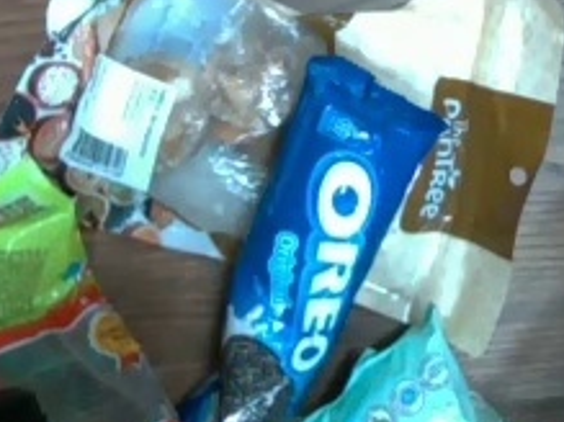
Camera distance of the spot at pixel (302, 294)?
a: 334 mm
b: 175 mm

a

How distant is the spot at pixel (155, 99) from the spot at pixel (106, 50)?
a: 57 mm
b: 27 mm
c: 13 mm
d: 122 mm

b

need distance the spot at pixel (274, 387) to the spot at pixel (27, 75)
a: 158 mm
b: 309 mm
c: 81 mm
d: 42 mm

a

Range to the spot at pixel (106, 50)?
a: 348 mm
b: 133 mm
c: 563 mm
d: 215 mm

a

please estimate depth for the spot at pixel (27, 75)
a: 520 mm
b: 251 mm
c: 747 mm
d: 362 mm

d

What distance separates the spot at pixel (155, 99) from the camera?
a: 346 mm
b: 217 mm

a

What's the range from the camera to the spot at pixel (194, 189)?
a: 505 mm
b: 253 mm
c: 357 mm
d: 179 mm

c

